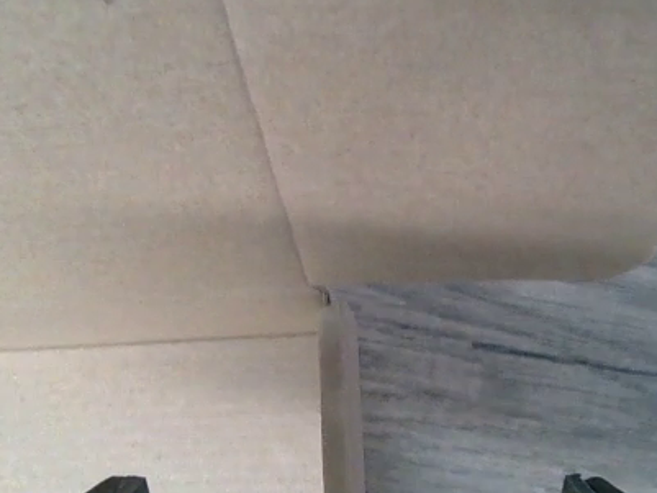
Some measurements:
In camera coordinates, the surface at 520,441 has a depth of 17.3cm.
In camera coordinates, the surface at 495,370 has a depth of 17.7cm.
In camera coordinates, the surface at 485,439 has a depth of 17.4cm.
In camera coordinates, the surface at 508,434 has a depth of 17.3cm.
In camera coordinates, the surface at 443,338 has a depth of 18.1cm.
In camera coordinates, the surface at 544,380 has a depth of 17.5cm.
